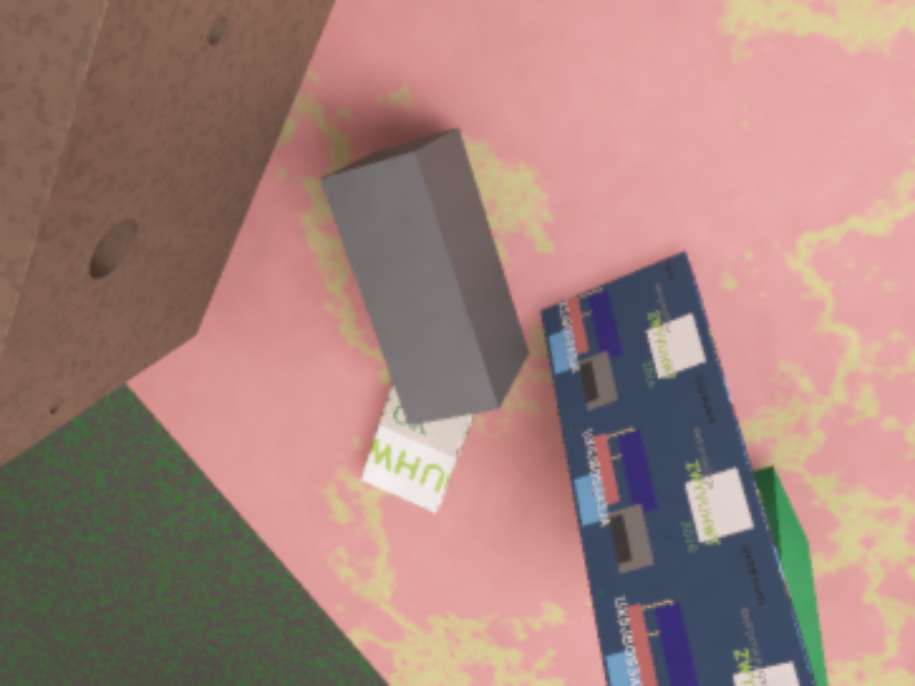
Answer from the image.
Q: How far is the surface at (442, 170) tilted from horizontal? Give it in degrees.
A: About 90 degrees.
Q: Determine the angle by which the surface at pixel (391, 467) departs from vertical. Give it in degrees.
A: About 90 degrees.
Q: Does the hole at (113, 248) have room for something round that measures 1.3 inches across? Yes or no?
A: No.
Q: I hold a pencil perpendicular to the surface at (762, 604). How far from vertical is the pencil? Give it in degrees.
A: About 49 degrees.
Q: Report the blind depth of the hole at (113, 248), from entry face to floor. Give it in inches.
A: About 0.3 inches.
